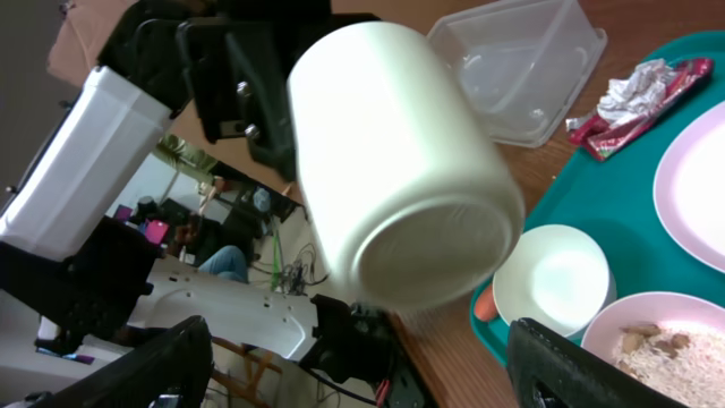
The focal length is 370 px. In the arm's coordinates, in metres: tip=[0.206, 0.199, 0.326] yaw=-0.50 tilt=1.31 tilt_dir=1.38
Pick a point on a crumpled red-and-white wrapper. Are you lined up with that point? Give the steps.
Crumpled red-and-white wrapper: pixel (640, 102)
Going straight down, the gripper lands: below the picture
Offset right in the picture ≈ 0.108 m
Offset up in the picture ≈ 0.305 m
Picture right, in the arm's axes = (cos(yaw), sin(yaw)) = (cos(-0.50), sin(-0.50)) = (0.878, -0.479)
Picture up, in the arm's axes = (-sin(yaw), cos(yaw)) = (0.479, 0.878)
Move = offset right * picture right + offset up * picture up = 0.108 * (0.878, -0.479) + 0.305 * (0.479, 0.878) = (0.241, 0.216) m
Goal = tip + move = (0.206, 0.199) + (0.241, 0.216) = (0.447, 0.415) m
Length of the move = sqrt(0.241^2 + 0.216^2) = 0.324 m
Lined up (within 0.02 m)? 0.324 >= 0.02, so no
